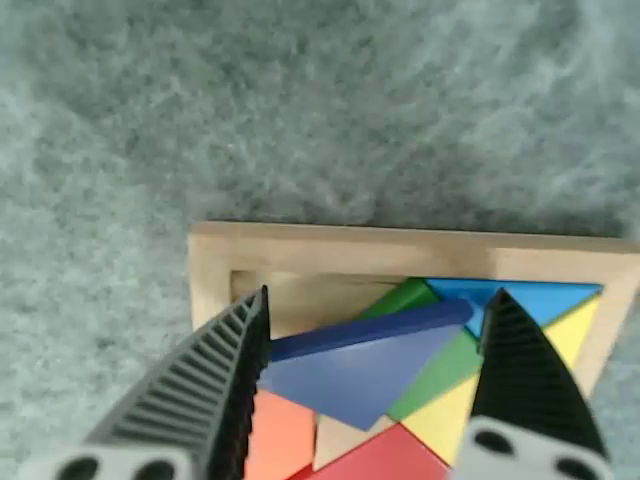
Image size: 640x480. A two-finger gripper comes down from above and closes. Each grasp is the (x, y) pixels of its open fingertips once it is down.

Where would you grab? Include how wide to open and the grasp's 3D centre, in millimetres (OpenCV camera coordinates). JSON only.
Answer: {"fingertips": [[233, 316], [441, 392]], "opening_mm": 66, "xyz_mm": [7, 33, 128]}

